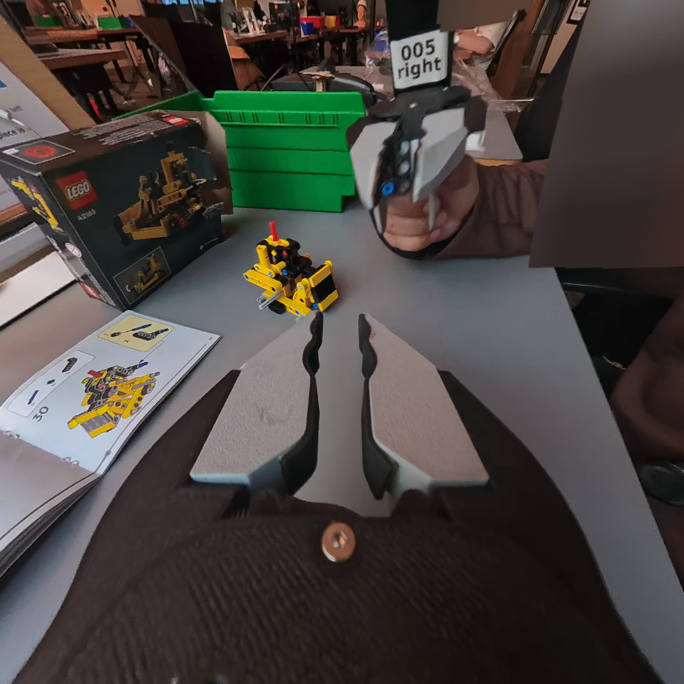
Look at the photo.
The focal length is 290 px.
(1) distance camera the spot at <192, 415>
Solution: Close to 7.8 cm.
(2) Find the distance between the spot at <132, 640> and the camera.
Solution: Somewhere near 4.0 cm.
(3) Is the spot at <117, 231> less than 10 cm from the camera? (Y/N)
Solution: N
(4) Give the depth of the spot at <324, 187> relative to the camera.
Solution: Maybe 36.2 cm.
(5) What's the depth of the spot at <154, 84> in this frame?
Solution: Maybe 231.4 cm.
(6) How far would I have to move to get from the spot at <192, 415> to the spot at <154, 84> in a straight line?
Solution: Around 339.9 cm, point to point.
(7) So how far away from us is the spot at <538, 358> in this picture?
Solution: That's 22.6 cm.
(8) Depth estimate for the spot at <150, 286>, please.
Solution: The depth is 27.9 cm.
